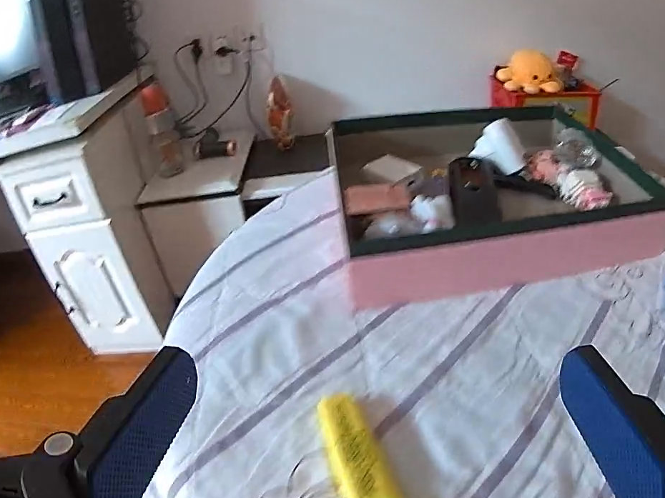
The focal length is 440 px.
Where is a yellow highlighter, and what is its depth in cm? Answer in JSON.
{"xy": [363, 467], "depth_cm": 19.7}
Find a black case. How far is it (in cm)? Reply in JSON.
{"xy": [473, 199], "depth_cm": 39.5}
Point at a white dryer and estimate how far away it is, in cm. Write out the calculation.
Position in the image: (498, 142)
Edge pixels: (482, 134), (524, 156)
Size in the image = sqrt((524 - 482)**2 + (156 - 134)**2) = 47 px
True size ~ 4.9 cm
Depth = focal length * true size / size in the image = 440 * 4.9 / 47 = 45.9 cm
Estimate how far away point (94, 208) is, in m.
0.889
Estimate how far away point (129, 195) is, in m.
1.039
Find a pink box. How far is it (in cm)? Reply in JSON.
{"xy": [509, 256], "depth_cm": 31.0}
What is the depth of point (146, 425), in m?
0.076
